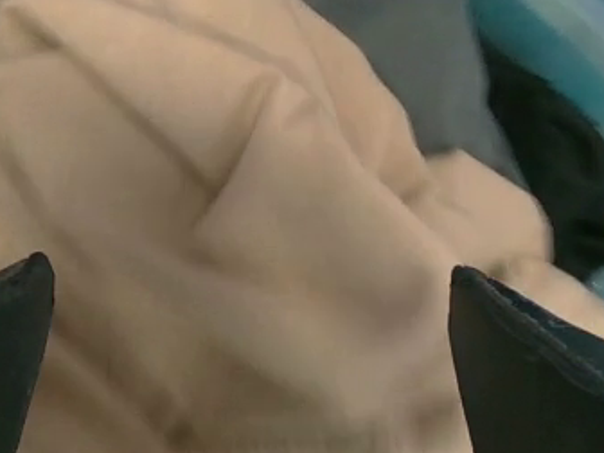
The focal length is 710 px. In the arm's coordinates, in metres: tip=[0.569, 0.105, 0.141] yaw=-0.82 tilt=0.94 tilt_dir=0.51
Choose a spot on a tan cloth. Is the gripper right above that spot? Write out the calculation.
Tan cloth: pixel (141, 114)
Spot straight below the gripper: (219, 268)
Error right in the image ≈ -0.020 m
Error up in the image ≈ 0.038 m
Image right, in the arm's axes = (cos(yaw), sin(yaw)) = (cos(-0.82), sin(-0.82)) = (0.682, -0.731)
Image up, in the arm's axes = (-sin(yaw), cos(yaw)) = (0.731, 0.682)
Move = error right · image right + error up · image up = -0.020 · (0.682, -0.731) + 0.038 · (0.731, 0.682) = (0.014, 0.041) m
Target = tip + move = (0.569, 0.105) + (0.014, 0.041) = (0.583, 0.146) m
Distance to move = √(0.014² + 0.041²) = 0.043 m
Lined up (within 0.02 m)? 0.043 ≥ 0.02, so no
